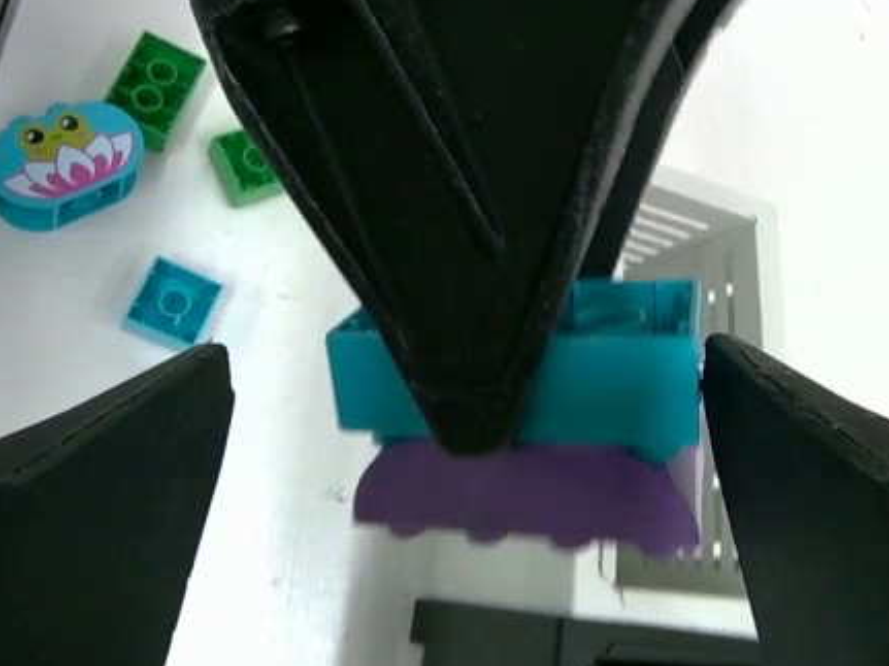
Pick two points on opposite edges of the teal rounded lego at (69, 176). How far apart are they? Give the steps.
Actual size: about 4.6 cm
Edge pixels: (47, 111), (83, 214)
Apparent size = sqrt((83 - 47)^2 + (214 - 111)^2) = 109 px
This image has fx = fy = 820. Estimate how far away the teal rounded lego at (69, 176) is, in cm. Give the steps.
Depth = focal length * actual size / apparent size = 820 * 4.6 / 109 = 34.6 cm
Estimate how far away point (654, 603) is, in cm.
29.1
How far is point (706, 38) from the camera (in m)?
0.150
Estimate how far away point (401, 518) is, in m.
0.142
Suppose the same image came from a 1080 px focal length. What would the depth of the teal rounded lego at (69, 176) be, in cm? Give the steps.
Depth = focal length * actual size / apparent size = 1080 * 4.6 / 109 = 45.6 cm
